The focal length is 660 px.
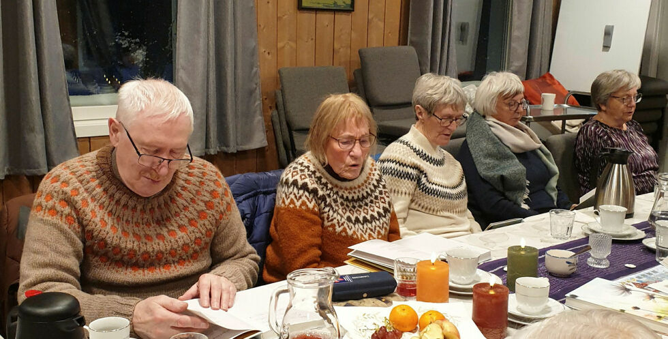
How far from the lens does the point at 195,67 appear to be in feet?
12.9

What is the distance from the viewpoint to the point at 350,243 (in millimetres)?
2158

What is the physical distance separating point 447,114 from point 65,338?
6.15 feet

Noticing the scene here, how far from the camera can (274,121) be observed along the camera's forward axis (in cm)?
421

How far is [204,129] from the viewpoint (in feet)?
13.2

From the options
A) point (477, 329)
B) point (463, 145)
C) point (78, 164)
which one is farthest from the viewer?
point (463, 145)

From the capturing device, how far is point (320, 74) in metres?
4.24

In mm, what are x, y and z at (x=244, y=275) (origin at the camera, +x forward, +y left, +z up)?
(1822, 246, -290)

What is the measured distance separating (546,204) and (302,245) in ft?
4.99

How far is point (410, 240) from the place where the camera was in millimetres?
1964

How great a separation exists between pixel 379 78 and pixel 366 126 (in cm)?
237

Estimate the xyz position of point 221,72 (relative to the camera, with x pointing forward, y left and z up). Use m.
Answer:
(4.09, 0.70, 0.60)

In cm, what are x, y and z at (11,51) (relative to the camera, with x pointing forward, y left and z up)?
(327, 159, 58)

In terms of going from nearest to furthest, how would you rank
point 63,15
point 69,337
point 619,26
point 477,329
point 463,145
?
point 69,337 < point 477,329 < point 463,145 < point 63,15 < point 619,26

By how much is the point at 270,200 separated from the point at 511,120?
1.39 m

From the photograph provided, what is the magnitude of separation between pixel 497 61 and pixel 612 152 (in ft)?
12.1

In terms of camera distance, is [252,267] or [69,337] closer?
[69,337]

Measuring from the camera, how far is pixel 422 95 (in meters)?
2.74

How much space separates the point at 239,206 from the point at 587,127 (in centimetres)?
223

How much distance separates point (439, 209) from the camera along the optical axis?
8.55 feet

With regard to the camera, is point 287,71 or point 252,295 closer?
point 252,295

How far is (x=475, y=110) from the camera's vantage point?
126 inches
